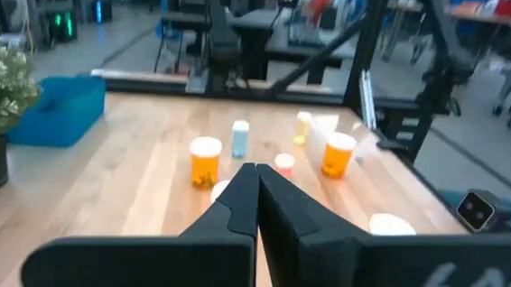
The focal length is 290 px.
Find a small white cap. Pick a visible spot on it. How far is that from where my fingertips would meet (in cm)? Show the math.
Where the fingertips would meet: pixel (258, 178), depth: about 11.0 cm
Small white cap: pixel (387, 225), depth: about 30.7 cm
Forward = object depth - fingertip depth = 30.7 - 11.0 = 19.7 cm
Right of the fingertips: about 15.6 cm
Down from the fingertips: about 8.4 cm
Total distance = sqrt(forward^2 + right^2 + down^2) = sqrt(19.7^2 + 15.6^2 + 8.4^2) = 26.5 cm
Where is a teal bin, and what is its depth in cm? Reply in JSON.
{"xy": [59, 120], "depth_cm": 47.6}
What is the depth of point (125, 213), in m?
0.379
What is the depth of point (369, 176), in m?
0.504
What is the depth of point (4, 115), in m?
0.327
